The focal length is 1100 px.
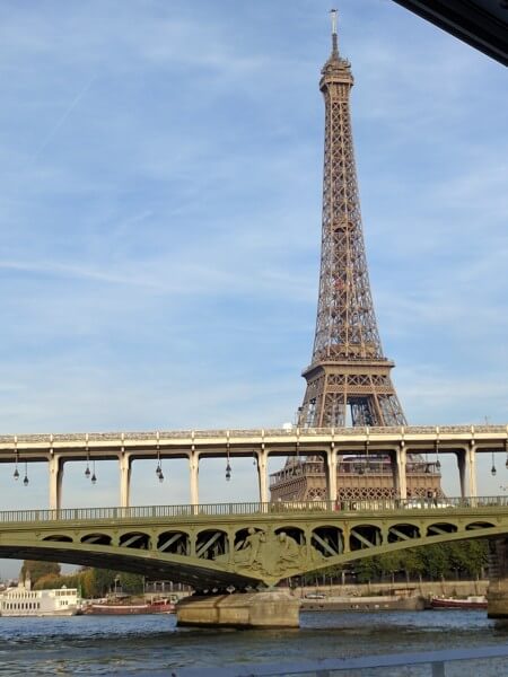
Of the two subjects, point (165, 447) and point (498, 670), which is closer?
point (498, 670)

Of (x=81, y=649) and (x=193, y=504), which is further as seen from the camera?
(x=193, y=504)

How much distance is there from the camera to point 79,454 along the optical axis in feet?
253

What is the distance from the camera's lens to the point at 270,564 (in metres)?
67.6

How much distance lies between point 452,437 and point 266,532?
18.2 metres

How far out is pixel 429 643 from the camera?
5388cm

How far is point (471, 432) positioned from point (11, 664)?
40462 mm

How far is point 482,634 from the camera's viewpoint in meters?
61.0

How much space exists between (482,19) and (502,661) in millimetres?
6166

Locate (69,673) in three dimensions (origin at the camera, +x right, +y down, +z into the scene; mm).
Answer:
(-7355, 13338, 43812)

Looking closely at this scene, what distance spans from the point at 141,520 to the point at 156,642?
7.99 metres

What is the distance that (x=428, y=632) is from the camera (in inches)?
2571

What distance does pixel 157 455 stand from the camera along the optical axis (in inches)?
3113

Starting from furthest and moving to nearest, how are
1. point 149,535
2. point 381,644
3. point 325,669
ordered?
point 149,535
point 381,644
point 325,669

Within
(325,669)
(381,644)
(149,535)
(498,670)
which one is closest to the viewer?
(325,669)

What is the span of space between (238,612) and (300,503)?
12872 millimetres

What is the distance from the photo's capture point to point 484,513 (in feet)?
227

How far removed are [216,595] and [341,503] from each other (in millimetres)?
10830

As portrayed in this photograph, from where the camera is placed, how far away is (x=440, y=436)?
7931 centimetres

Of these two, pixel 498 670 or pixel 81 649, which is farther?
pixel 81 649

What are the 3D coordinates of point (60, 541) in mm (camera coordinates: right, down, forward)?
(-11688, 12233, 66375)

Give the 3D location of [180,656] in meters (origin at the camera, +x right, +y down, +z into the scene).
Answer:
(-3.34, 14.34, 49.62)

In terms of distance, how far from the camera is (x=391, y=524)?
2692 inches
